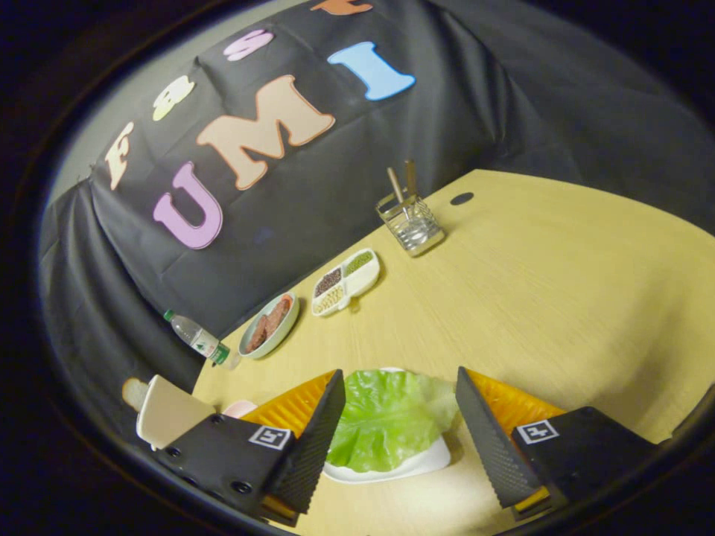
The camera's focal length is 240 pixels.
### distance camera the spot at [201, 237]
Approximately 759 mm.

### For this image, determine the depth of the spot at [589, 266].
Approximately 155 mm.

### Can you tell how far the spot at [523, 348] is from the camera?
Approximately 155 mm.

